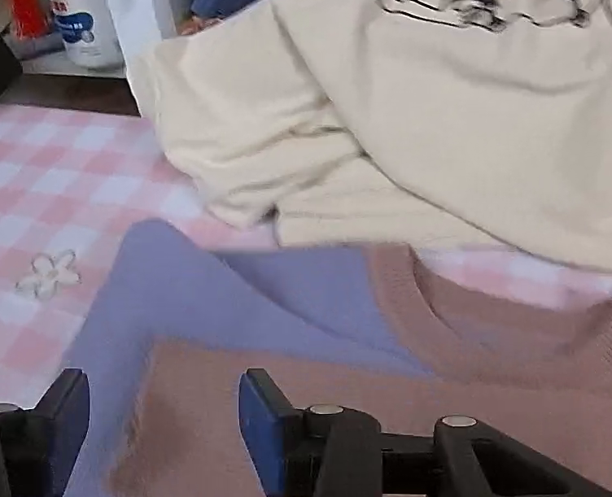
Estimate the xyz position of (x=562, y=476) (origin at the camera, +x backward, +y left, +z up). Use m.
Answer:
(-0.076, -0.038, -0.031)

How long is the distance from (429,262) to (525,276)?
53mm

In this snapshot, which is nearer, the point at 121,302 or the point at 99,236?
the point at 121,302

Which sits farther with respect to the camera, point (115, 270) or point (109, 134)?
point (109, 134)

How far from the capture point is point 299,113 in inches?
13.79

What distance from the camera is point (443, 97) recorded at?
1.068ft

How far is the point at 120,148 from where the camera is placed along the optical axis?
0.417 m

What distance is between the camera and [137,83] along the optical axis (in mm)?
380

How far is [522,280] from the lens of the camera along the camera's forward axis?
30.4 cm

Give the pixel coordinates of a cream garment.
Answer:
(423, 103)

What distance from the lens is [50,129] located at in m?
0.447

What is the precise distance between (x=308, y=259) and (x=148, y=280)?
85 mm

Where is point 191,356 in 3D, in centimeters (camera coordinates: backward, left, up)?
(-25.3, 4.8, -4.6)

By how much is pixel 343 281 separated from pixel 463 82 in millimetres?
131

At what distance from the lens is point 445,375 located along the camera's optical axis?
259 mm

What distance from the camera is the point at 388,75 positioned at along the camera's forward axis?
33.2 cm

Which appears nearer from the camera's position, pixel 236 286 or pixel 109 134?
pixel 236 286

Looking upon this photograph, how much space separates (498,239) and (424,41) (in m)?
0.117
